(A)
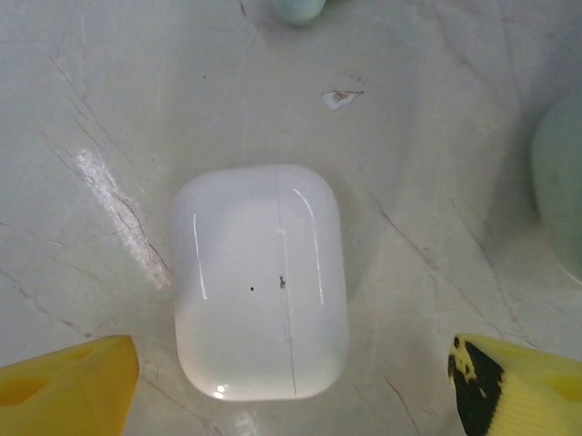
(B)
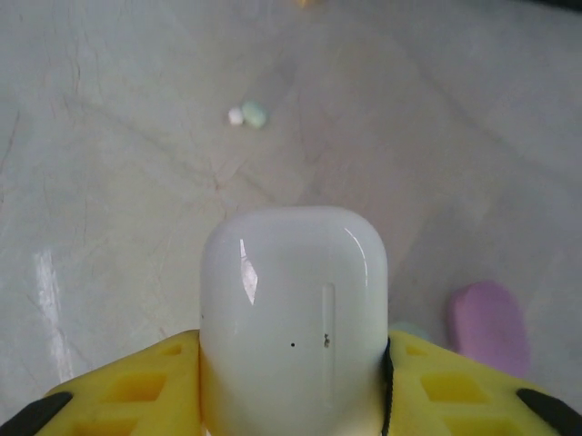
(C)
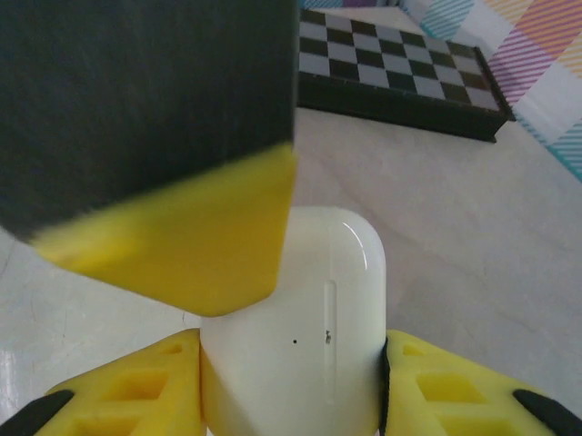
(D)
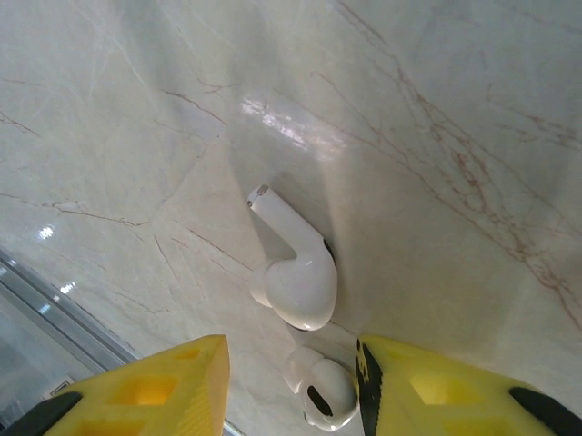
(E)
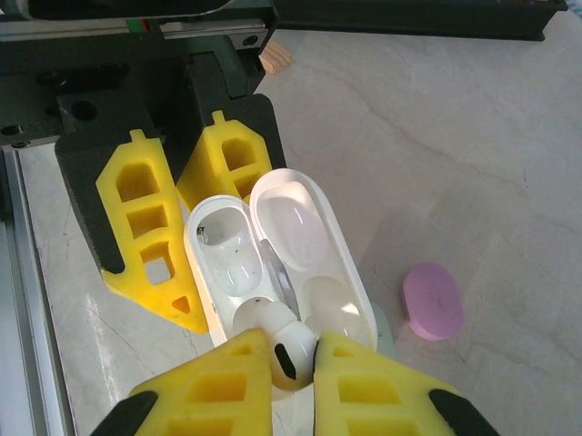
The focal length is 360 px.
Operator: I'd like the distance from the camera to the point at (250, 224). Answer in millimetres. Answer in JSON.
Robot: {"value_mm": 106}
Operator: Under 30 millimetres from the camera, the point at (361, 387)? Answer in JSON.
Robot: {"value": false}
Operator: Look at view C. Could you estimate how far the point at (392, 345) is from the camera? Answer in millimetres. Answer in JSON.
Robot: {"value_mm": 83}
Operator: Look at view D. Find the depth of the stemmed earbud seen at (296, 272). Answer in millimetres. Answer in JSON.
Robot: {"value_mm": 79}
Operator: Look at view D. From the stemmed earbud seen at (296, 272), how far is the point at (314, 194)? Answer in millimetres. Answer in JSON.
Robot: {"value_mm": 18}
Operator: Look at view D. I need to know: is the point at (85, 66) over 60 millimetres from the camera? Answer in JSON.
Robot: {"value": true}
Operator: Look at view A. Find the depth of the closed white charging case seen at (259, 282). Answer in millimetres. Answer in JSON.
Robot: {"value_mm": 85}
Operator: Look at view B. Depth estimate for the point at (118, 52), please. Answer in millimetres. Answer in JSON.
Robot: {"value_mm": 266}
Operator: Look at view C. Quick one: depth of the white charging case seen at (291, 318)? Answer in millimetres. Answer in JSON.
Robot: {"value_mm": 75}
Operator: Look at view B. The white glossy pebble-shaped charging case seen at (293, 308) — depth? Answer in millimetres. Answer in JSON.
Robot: {"value_mm": 76}
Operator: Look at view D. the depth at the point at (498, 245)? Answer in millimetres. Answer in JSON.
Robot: {"value_mm": 62}
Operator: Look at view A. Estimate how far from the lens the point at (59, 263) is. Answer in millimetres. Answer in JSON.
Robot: {"value_mm": 106}
